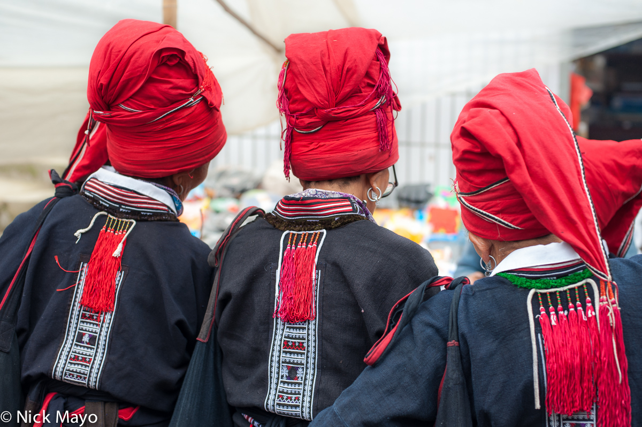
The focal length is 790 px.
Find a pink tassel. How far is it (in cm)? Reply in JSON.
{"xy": [584, 359], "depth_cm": 126.2}
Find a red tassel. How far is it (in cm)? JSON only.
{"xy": [104, 266], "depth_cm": 161.8}
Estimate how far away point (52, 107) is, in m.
2.241
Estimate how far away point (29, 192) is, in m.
2.260
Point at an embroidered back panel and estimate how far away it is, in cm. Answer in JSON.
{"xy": [294, 348], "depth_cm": 149.6}
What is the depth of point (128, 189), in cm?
168.1
